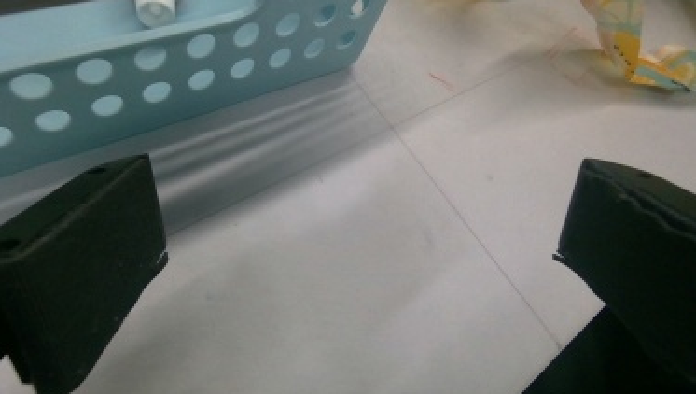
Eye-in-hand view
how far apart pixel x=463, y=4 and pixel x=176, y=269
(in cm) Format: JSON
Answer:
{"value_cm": 20.5}
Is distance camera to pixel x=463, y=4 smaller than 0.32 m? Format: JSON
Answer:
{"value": true}
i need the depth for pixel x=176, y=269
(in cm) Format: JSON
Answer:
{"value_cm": 12.8}
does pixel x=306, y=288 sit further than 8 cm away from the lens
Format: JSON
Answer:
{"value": true}
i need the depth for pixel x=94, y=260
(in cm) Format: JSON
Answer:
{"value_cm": 6.4}
